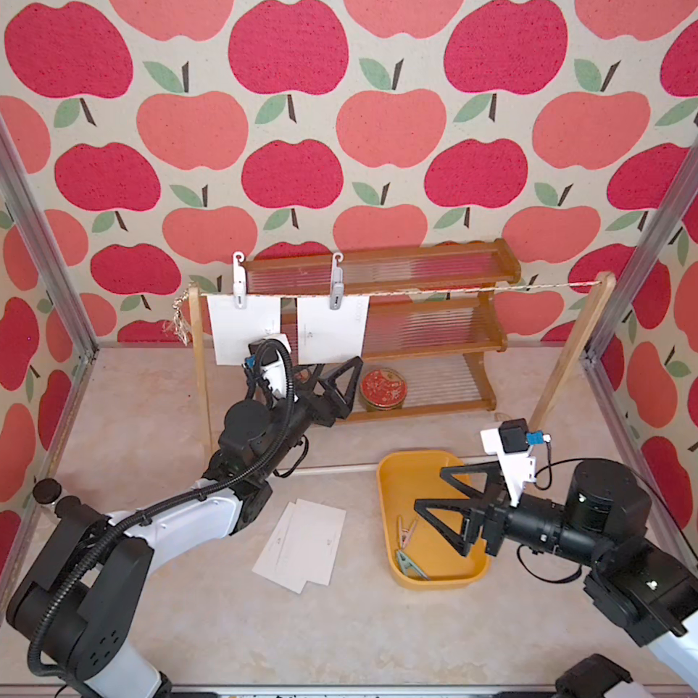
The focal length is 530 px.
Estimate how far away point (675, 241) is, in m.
1.002
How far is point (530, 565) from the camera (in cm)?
90.5
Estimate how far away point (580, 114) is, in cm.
89.0
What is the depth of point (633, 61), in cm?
83.0
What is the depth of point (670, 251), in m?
1.009
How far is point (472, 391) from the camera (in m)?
1.150
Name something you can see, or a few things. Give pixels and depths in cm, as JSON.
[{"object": "teal clothespin", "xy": [404, 563], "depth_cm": 89.0}, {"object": "red lid tin", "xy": [381, 388], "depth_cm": 110.2}]
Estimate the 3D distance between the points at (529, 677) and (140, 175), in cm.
105.5
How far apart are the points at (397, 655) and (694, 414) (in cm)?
68.1
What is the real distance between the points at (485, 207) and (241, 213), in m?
0.476
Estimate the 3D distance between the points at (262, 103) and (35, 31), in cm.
34.6
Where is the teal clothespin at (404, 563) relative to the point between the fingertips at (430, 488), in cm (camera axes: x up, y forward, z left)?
-16.5, 22.0, -0.6
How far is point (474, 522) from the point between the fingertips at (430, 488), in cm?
10.1
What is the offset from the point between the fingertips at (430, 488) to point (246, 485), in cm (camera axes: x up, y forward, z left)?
0.1, 0.9, 23.3
